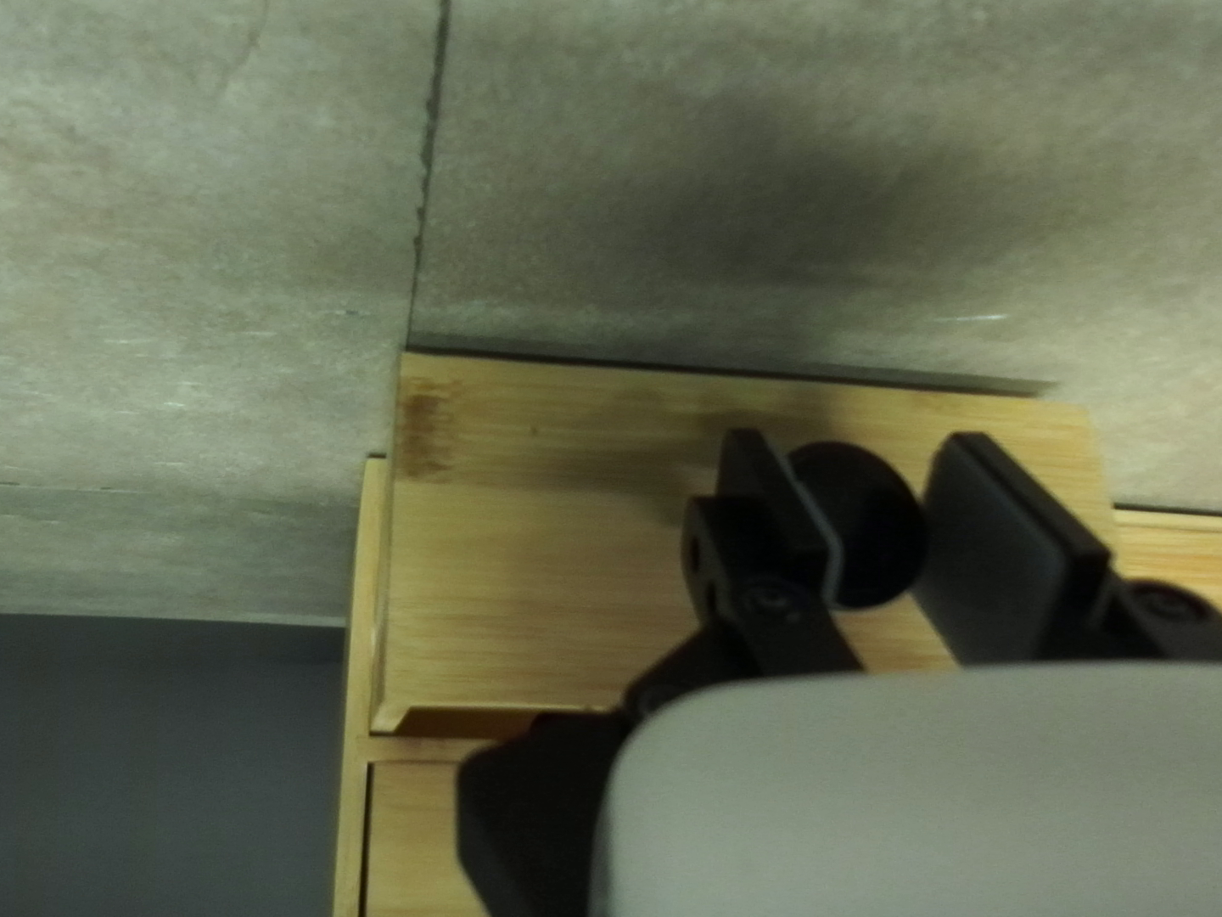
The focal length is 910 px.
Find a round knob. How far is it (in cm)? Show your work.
Location: (871, 541)
Opposite edges: (840, 442), (891, 599)
Apparent size = √((891 − 840)² + (599 − 442)²) = 165 px
True size ≈ 2.9 cm
Distance = focal length × true size / apparent size = 910 × 2.9 / 165 = 16.0 cm
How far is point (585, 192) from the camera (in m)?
0.144
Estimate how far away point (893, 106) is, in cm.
12.4
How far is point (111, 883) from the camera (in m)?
0.584
